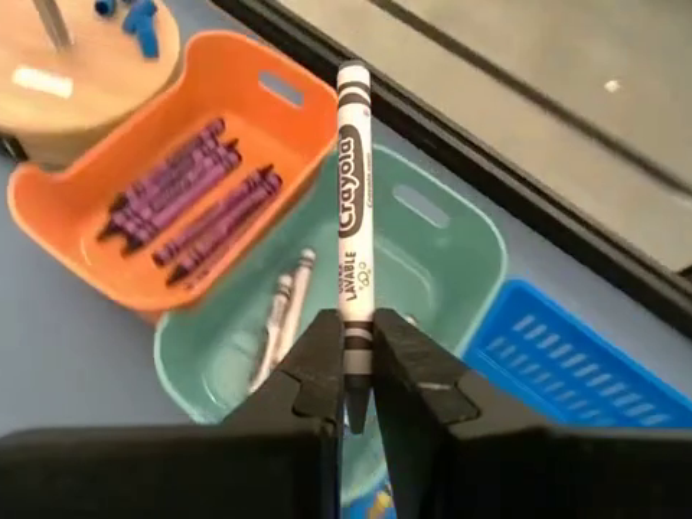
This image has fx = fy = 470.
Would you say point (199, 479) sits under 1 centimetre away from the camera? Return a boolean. False
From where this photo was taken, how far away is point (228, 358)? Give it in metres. 0.234 metres, roughly.
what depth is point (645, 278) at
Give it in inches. Maybe 11.5 inches.
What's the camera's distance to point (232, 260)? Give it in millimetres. About 200 millimetres from the camera.
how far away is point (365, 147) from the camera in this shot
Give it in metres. Depth: 0.107 metres.
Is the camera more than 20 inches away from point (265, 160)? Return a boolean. False
